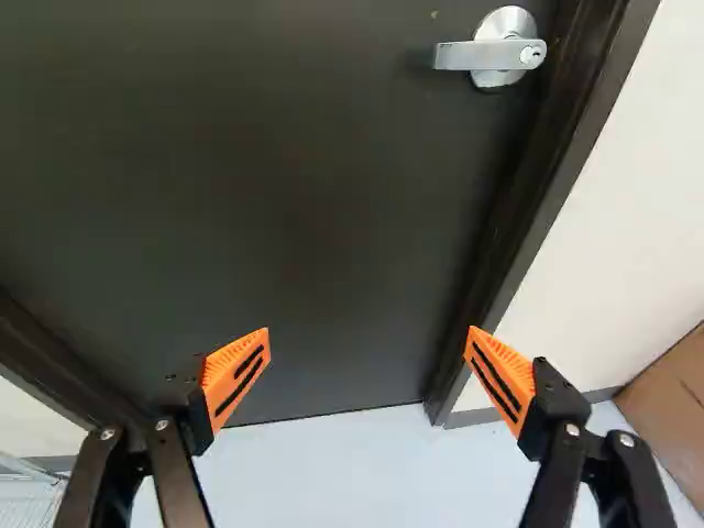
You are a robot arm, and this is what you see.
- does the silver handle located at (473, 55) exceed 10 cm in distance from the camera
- yes
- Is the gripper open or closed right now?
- The gripper is open, with its two orange fingertips spread well apart.
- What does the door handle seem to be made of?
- Shiny metal
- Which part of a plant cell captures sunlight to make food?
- The chloroplast
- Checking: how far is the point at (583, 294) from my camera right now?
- From where the picture was taken, the point at (583, 294) is about 54.2 cm away.
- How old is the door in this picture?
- I can't tell the door's age from a photo.
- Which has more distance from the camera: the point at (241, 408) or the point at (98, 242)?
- Comparing how far the point at (98, 242) and the point at (241, 408) are from the camera, the farther is the point at (241, 408).
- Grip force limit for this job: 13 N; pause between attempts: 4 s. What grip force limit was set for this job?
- The grip force limit is 13 N.
